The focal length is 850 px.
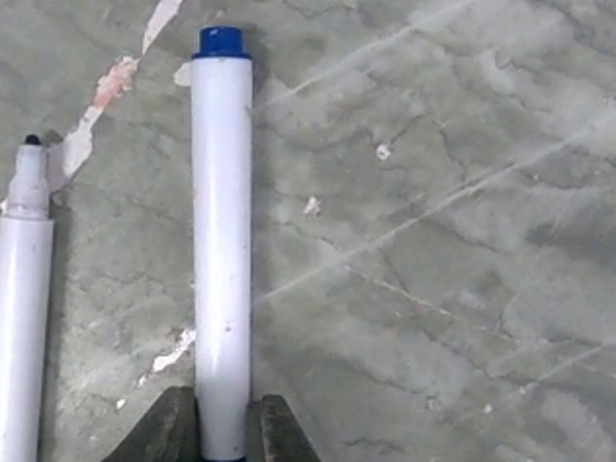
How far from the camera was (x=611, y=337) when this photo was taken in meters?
0.149

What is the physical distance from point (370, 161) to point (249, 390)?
4.5 centimetres

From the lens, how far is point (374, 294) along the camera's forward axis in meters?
0.149

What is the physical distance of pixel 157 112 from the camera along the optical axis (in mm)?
147

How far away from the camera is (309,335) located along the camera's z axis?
0.150 meters

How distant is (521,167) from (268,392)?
5.8 centimetres

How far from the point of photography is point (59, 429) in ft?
0.498

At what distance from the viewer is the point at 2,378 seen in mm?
145

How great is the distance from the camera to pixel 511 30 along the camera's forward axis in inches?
5.74

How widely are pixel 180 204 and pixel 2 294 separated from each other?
34mm

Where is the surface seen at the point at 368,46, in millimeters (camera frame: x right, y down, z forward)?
(10, -30, 146)

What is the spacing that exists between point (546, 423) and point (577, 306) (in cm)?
2.2

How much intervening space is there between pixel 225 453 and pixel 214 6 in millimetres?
76

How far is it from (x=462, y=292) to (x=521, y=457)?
1.25 inches

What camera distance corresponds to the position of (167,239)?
0.488 ft

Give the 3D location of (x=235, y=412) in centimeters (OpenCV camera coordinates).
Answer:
(-1.3, 3.2, 14.5)

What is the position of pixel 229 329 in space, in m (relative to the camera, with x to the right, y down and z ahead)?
(-0.014, 0.017, 0.144)

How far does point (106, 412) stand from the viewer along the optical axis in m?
0.151
